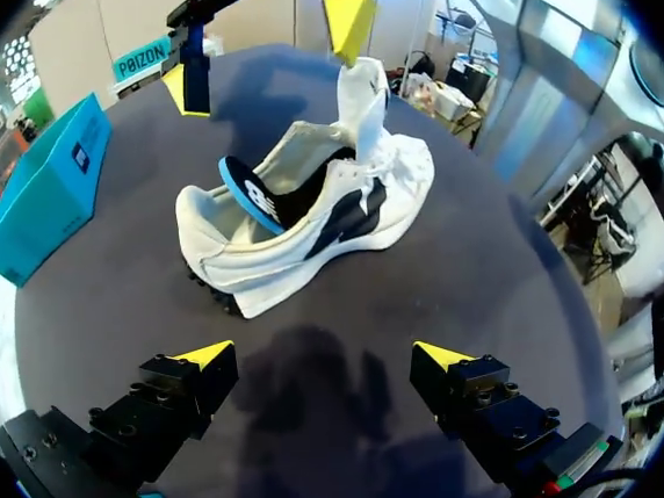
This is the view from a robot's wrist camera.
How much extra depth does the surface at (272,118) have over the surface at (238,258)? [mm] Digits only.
223
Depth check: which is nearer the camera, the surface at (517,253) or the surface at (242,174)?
surface at (242,174)
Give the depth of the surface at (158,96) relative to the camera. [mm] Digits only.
463
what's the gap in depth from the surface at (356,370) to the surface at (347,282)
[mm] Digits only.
41
